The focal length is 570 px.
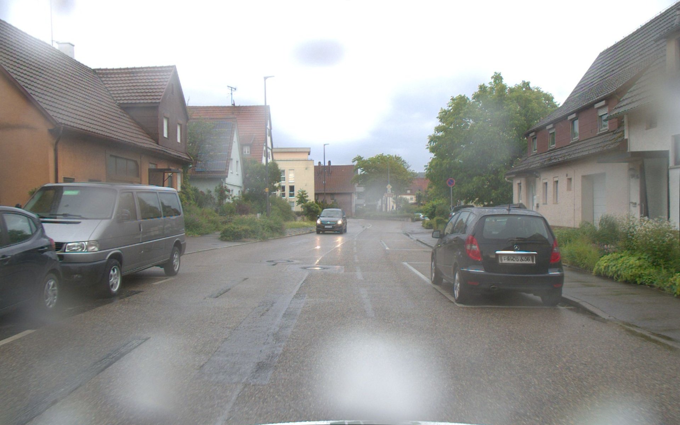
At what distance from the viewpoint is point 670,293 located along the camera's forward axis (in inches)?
405

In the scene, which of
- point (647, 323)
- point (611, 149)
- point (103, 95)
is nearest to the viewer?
point (647, 323)

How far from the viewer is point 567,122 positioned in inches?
982

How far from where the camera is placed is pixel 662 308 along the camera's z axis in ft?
29.0

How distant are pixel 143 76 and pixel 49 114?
13.3 metres

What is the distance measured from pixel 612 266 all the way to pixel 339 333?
7.65 metres

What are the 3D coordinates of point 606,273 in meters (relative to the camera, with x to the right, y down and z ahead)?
(5.77, 1.36, 12.66)

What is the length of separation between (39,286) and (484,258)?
259 inches

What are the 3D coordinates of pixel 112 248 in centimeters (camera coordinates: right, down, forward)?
(-392, 63, 961)

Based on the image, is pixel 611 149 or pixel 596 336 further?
pixel 611 149

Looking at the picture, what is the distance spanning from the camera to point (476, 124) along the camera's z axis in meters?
34.8

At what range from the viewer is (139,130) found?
28.1 m

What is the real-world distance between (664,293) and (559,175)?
48.3ft

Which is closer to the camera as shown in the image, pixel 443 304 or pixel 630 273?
pixel 443 304

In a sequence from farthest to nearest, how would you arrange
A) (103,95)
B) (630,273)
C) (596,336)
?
(103,95), (630,273), (596,336)

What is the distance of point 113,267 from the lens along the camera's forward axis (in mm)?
9522

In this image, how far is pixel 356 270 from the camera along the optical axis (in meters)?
14.6

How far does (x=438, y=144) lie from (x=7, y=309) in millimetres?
32715

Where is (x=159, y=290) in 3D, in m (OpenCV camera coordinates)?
(-3.40, 1.42, 10.46)

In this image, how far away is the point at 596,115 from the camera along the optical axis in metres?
21.7

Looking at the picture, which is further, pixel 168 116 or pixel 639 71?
pixel 168 116

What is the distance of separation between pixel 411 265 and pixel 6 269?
11.1 meters

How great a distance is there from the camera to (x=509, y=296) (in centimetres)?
994
